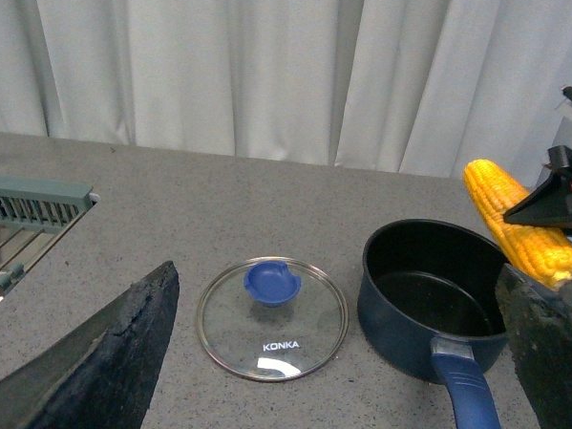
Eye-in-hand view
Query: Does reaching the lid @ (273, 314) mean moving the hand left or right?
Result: left
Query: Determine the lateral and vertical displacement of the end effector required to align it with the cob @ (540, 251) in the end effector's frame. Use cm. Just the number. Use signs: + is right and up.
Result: [17.1, -10.5]
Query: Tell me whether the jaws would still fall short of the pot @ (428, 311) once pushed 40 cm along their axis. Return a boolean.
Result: False
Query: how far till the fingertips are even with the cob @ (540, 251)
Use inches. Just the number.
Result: 5.9
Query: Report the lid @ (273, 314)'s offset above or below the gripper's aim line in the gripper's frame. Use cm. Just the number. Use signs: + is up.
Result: -25.3
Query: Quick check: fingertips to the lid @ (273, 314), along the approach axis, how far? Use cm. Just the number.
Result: 23.0
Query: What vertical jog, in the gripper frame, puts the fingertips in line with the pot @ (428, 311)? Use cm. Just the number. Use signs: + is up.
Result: -26.2
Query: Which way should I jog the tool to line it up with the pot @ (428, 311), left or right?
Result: right
